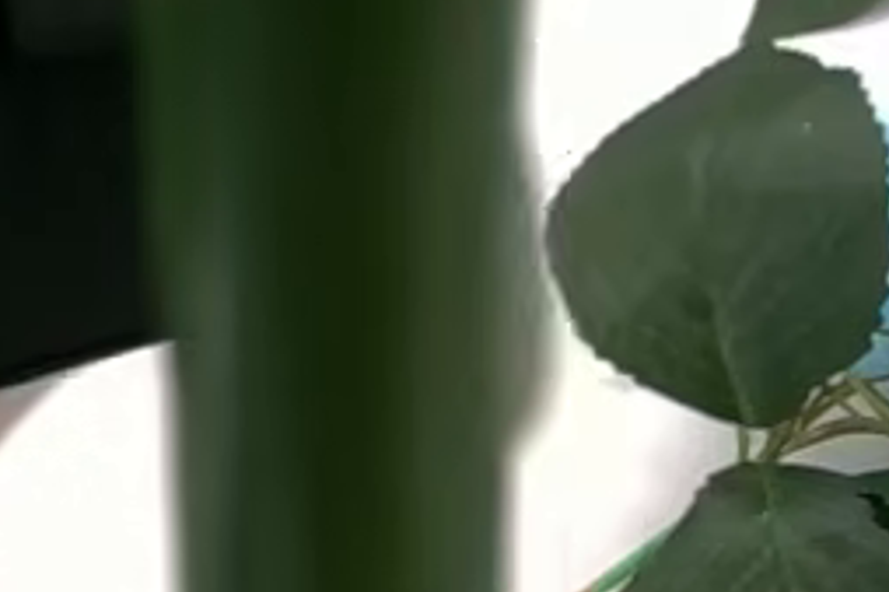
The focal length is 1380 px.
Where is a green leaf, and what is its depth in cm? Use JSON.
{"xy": [747, 236], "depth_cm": 31.8}
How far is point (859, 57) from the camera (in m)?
0.445
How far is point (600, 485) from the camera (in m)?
0.403
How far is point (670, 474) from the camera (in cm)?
39.2
